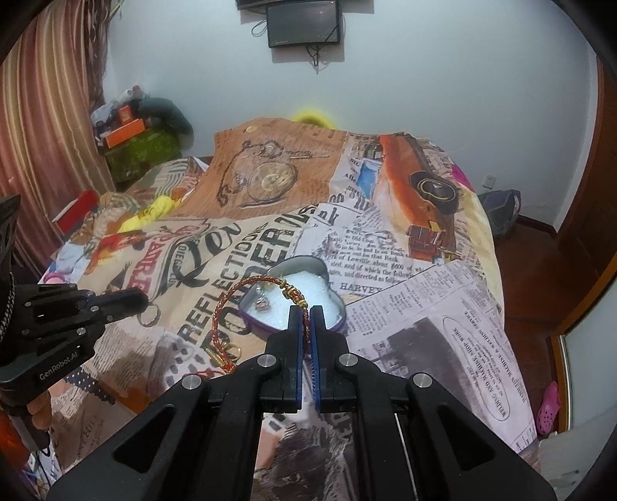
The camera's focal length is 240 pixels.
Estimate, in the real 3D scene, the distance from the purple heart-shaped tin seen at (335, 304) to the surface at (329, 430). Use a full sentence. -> A string stretched from the purple heart-shaped tin seen at (335, 304) to the surface at (329, 430) would measure 0.118 m.
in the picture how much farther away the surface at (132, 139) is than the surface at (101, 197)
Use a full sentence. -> The difference in camera distance, the surface at (132, 139) minus the surface at (101, 197), is 0.291 m.
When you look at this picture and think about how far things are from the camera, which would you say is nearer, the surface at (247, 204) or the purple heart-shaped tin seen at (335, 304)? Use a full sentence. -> Comparing how far the surface at (247, 204) and the purple heart-shaped tin seen at (335, 304) are from the camera, the nearer is the purple heart-shaped tin seen at (335, 304).
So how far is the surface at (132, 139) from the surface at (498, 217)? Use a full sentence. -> The 3D distance between the surface at (132, 139) and the surface at (498, 217) comes to 2.215 m.
